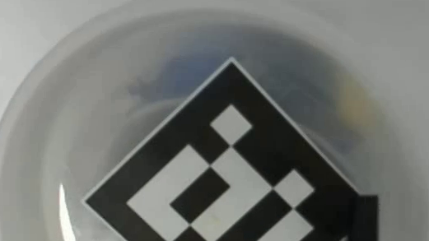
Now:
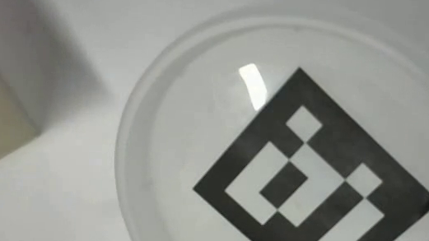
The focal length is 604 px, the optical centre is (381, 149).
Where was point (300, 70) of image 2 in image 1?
moved
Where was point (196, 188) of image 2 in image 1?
moved
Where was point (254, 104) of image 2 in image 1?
moved
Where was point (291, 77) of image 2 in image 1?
moved
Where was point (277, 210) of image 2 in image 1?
moved
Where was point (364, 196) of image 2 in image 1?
moved
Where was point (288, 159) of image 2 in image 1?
moved
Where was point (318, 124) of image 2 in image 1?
moved
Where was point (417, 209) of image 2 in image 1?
moved
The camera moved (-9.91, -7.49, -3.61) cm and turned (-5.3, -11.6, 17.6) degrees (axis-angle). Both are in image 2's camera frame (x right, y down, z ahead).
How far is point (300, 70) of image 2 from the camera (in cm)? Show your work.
Same point in image 1: it moved, so can't triangulate
Estimated depth ≈ 17.5 cm
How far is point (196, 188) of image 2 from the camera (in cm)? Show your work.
Same point in image 1: it moved, so can't triangulate
Estimated depth ≈ 19.8 cm
